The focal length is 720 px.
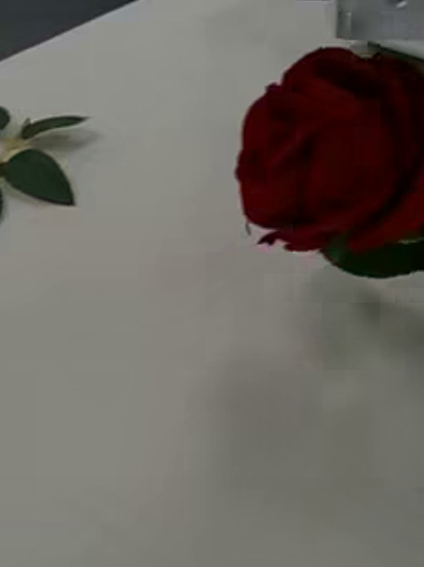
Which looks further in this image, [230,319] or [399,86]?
[230,319]

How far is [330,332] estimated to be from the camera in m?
0.364

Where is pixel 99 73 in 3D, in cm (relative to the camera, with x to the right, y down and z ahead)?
(-8.6, -15.7, 55.3)

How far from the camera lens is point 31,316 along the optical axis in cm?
35.2

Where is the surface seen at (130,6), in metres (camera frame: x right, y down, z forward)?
(-0.073, -0.244, 0.657)

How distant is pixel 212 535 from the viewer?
10.66 inches

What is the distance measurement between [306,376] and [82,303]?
118mm

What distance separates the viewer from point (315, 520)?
0.281 metres

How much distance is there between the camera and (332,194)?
0.278 meters

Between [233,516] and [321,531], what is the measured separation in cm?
3.5

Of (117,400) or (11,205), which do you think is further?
(11,205)

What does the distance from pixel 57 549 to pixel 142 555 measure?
33mm

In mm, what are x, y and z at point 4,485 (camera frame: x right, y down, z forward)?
(-84, 81, 277)

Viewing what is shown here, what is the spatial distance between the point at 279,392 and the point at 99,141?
0.767ft

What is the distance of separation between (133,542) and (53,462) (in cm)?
5.0

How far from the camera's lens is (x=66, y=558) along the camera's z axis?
257mm

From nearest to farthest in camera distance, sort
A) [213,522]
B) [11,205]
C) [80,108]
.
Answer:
[213,522] → [11,205] → [80,108]

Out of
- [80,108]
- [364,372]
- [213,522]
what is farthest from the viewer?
[80,108]

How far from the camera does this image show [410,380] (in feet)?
1.133

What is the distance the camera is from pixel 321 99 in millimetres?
276

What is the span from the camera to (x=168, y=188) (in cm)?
44.7

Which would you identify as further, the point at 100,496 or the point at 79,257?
the point at 79,257

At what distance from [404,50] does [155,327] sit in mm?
363
